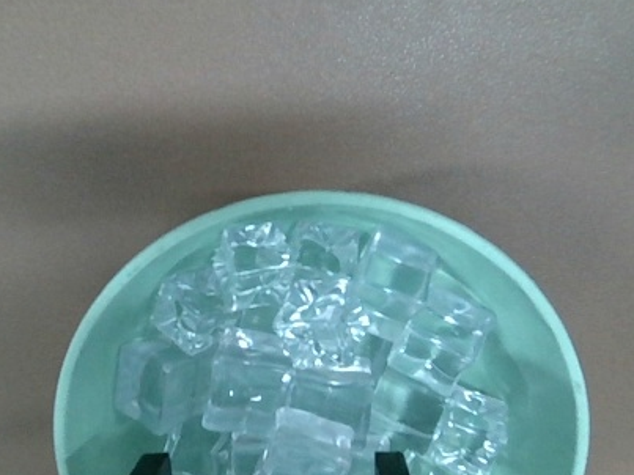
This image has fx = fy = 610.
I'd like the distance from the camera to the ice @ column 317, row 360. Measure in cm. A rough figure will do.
Roughly 17 centimeters.
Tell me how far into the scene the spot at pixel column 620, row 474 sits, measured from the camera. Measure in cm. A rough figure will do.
Roughly 21 centimeters.
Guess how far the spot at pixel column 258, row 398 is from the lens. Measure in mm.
Roughly 175 millimeters.
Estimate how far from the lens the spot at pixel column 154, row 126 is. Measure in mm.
Roughly 185 millimeters.
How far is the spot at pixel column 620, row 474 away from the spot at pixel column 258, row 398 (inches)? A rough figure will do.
Roughly 5 inches.
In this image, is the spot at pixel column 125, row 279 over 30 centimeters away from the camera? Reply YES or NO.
NO.
